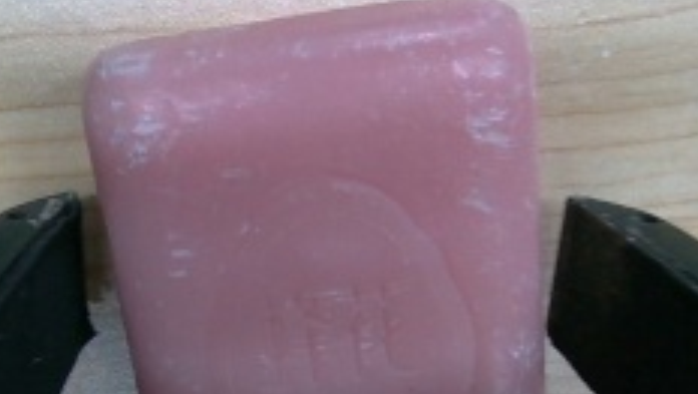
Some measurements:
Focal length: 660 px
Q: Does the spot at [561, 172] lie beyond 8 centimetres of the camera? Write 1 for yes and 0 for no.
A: 1
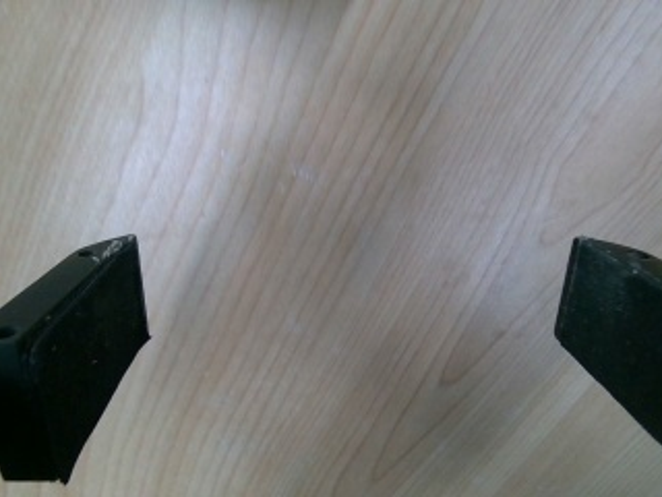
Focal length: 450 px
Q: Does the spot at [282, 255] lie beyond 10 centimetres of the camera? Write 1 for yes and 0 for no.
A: 1
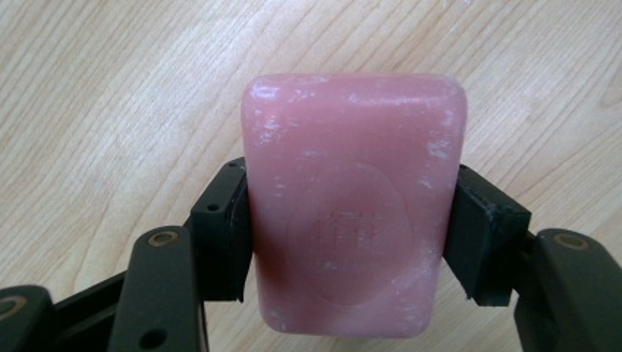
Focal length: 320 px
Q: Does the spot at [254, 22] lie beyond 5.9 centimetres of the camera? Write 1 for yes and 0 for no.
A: 1
